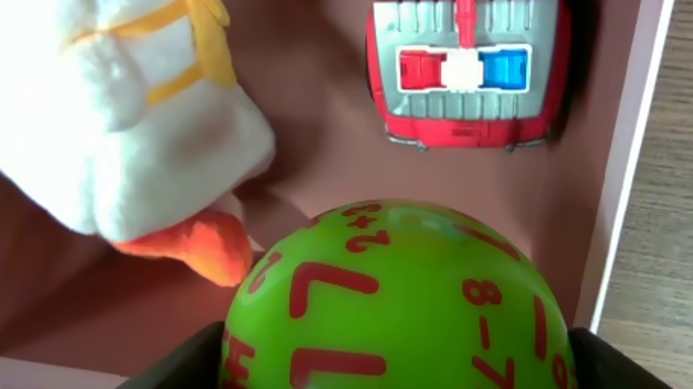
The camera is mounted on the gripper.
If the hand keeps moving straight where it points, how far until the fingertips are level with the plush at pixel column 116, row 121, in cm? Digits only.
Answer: 4.9
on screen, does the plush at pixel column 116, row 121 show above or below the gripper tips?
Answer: above
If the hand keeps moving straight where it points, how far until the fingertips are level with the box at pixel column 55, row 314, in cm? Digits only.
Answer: 6.7
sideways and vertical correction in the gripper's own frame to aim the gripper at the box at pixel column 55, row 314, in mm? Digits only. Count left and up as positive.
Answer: [+129, -52]
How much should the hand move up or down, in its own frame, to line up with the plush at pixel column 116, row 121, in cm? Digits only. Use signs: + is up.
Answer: +2.8
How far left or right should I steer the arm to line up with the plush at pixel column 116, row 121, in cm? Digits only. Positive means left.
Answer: +7.6
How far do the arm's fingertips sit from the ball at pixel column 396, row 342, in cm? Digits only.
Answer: 2.7
